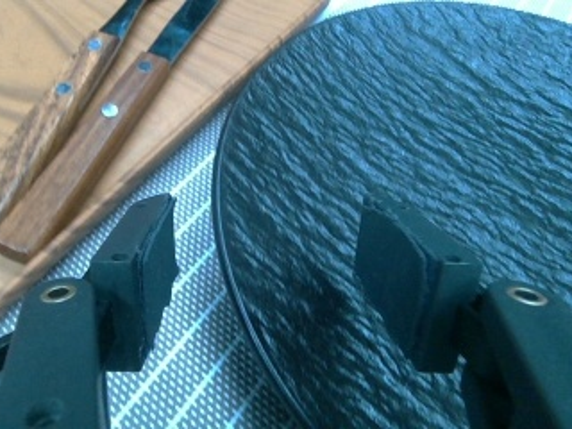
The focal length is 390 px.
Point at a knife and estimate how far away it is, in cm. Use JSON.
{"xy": [36, 138], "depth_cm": 13.6}
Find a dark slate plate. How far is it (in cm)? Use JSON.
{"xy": [437, 102], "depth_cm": 15.9}
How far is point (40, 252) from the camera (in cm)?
11.4
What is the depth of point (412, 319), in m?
0.07
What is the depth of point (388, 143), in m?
0.15
